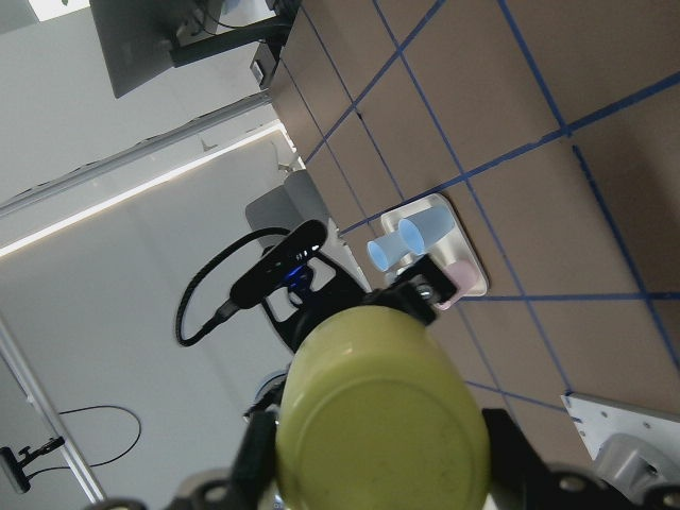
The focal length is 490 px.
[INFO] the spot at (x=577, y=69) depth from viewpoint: 22 inches.
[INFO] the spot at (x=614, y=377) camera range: 30 inches.
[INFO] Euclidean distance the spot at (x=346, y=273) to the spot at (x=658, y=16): 15 inches.
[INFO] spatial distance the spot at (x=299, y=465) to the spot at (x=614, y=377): 31 inches.
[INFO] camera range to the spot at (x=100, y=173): 52 inches.
